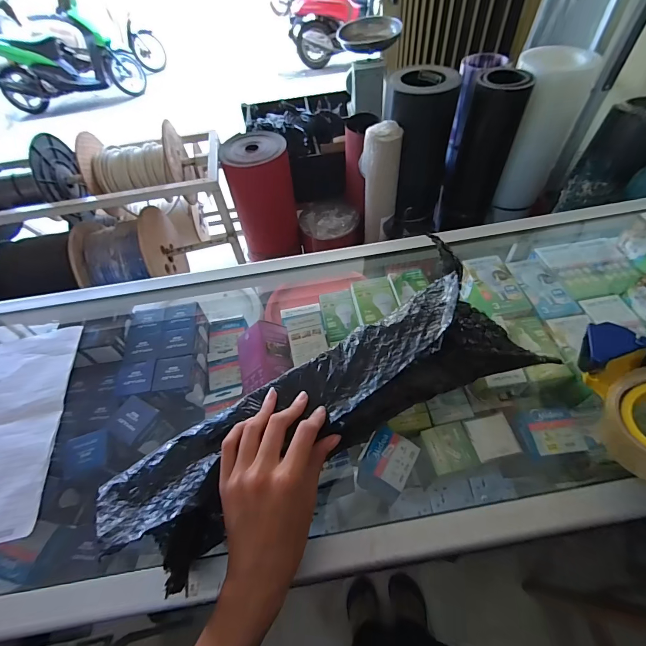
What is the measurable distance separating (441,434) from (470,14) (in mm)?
2428

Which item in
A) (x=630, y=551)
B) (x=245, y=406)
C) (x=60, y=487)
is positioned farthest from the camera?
(x=630, y=551)

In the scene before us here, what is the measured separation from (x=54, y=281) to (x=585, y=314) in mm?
1681

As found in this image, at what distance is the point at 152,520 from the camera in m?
0.243

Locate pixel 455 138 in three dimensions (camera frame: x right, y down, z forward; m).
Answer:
(0.511, -0.712, 1.302)

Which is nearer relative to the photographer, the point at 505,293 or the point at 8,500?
the point at 8,500

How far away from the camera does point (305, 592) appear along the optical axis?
3.770 feet

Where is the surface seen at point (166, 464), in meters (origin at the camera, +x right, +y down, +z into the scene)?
(-0.128, 0.116, 0.276)

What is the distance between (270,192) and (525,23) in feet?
6.286

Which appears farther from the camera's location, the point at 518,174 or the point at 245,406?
the point at 518,174

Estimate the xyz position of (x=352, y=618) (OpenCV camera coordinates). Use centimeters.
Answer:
(9.4, 94.6, 108.1)

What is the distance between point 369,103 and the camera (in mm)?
1484

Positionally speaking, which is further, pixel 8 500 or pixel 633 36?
pixel 633 36

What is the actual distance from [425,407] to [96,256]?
1141 mm

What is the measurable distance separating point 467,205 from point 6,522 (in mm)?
1462

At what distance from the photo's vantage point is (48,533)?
0.418 metres

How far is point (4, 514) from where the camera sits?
32.7cm

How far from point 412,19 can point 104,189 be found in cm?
183.1

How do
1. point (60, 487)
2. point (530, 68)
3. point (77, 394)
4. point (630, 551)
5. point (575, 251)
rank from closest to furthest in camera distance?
point (60, 487), point (77, 394), point (575, 251), point (530, 68), point (630, 551)

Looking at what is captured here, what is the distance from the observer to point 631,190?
83.2 cm

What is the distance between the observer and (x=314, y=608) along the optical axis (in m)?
1.119

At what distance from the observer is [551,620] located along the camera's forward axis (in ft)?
3.419

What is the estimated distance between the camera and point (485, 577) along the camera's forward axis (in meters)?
1.265
